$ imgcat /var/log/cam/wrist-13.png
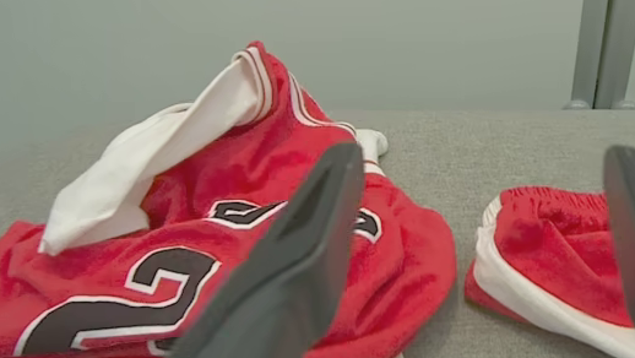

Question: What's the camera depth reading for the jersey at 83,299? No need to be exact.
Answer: 25 cm.

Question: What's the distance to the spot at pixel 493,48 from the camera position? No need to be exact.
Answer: Its depth is about 73 cm.

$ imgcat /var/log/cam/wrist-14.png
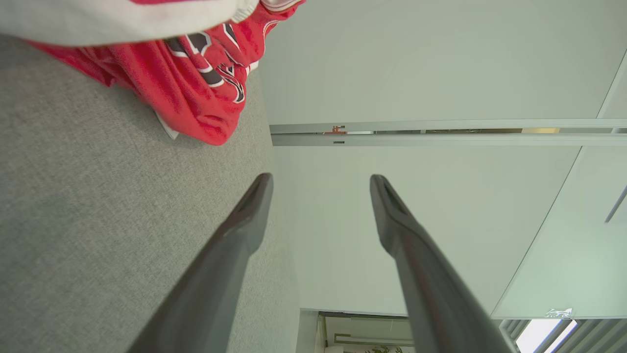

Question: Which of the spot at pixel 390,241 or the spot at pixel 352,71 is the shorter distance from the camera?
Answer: The spot at pixel 390,241, it seems.

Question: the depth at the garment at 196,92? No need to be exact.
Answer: 15 cm.

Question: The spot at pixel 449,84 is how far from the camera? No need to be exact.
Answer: Estimated at 65 cm.

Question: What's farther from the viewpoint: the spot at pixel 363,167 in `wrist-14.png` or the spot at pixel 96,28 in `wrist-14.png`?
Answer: The spot at pixel 363,167 in `wrist-14.png` is more distant.

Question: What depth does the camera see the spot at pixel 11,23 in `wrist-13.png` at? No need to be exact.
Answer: Estimated at 82 cm.

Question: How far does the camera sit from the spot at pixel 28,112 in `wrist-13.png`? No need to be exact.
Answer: Estimated at 89 cm.

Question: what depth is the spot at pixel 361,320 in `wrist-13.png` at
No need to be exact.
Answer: 24 cm.

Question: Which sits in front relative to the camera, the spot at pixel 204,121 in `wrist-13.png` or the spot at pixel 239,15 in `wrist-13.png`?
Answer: The spot at pixel 204,121 in `wrist-13.png`, it seems.

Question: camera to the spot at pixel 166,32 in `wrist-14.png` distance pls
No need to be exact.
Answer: Around 9 cm.

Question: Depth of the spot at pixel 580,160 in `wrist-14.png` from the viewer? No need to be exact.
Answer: About 71 cm from the camera.

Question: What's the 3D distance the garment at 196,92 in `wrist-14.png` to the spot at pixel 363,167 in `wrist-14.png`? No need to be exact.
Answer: My estimate is 70 cm.

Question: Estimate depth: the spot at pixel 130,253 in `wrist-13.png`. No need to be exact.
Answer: Around 27 cm.

